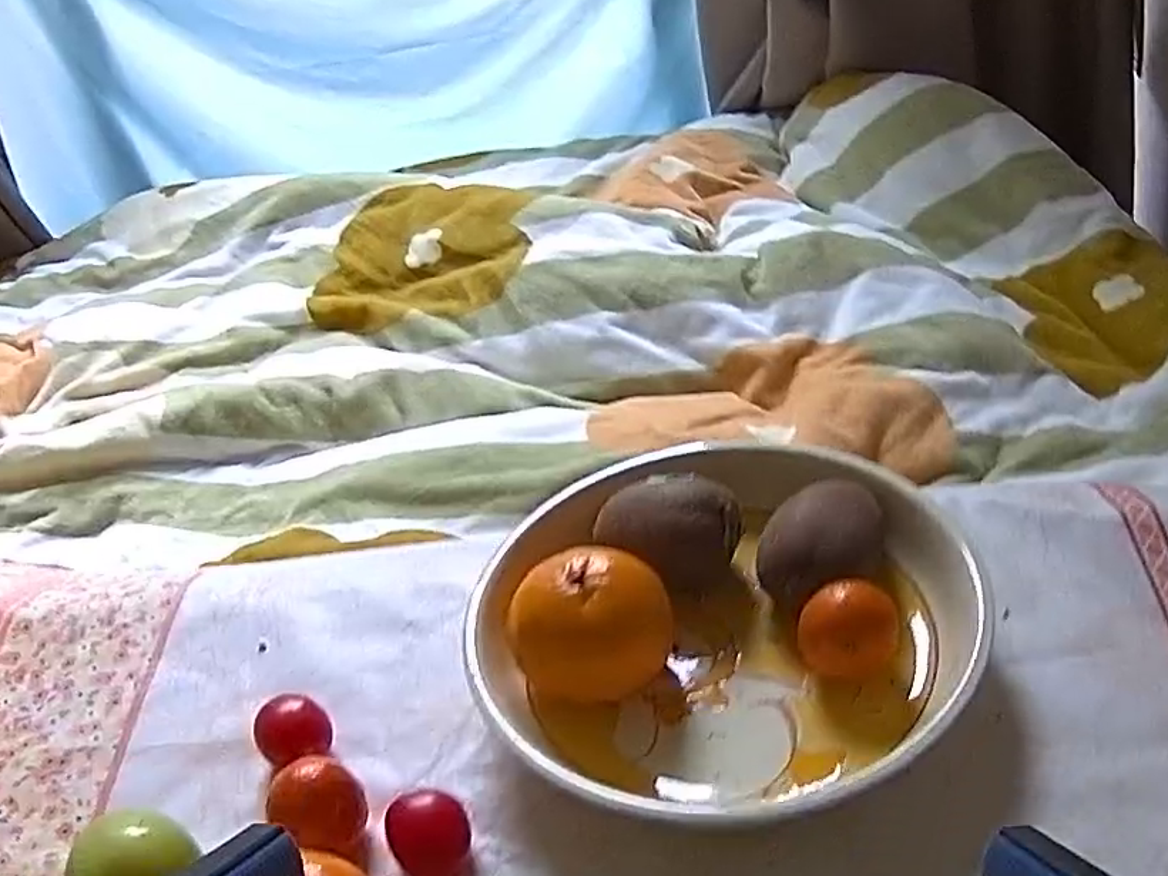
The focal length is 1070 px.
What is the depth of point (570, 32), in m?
1.443
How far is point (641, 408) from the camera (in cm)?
85.1
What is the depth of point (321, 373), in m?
0.960
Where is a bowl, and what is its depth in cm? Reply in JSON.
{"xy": [764, 476], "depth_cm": 46.9}
